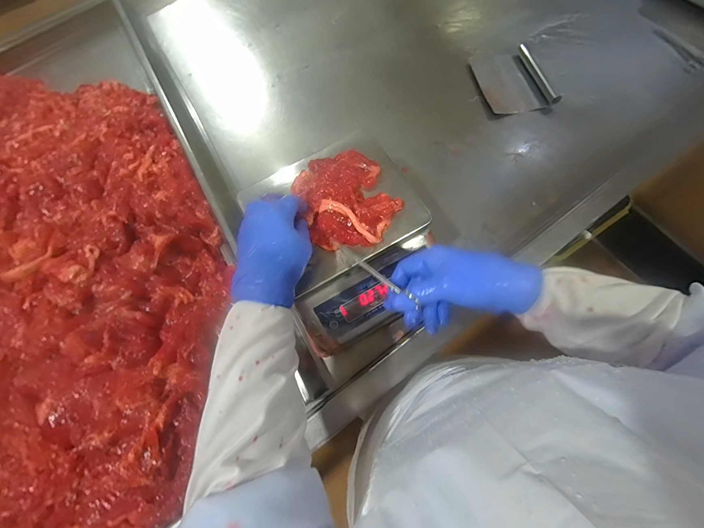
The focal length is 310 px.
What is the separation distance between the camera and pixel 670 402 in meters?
0.171

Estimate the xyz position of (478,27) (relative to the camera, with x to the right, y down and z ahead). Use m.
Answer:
(0.282, -0.526, 0.683)

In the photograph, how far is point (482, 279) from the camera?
0.299 m

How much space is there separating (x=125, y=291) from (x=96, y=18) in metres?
0.659

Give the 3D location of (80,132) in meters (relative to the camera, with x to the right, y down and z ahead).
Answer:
(-0.481, -0.233, 0.545)

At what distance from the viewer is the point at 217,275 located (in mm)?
524

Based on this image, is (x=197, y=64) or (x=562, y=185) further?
(x=197, y=64)

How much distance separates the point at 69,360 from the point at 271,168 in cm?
45.0

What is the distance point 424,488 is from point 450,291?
17.0 cm

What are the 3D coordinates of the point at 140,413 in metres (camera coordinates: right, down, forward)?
(-0.293, 0.206, 0.425)

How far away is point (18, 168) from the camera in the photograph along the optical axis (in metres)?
0.513

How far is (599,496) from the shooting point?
135 mm

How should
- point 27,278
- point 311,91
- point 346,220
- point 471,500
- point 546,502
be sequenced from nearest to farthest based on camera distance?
point 546,502 → point 471,500 → point 346,220 → point 27,278 → point 311,91

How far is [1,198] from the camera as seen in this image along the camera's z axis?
0.486 metres

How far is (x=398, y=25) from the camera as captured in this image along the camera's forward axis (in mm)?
702

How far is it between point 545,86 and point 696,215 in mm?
1546

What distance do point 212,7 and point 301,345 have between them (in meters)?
0.827

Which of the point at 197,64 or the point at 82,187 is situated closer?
the point at 82,187

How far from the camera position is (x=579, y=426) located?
0.173 meters

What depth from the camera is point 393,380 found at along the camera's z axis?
0.458 m

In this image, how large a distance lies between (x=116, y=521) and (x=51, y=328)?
0.276m

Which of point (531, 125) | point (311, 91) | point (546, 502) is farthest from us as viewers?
point (311, 91)

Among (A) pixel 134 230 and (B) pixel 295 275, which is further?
(A) pixel 134 230
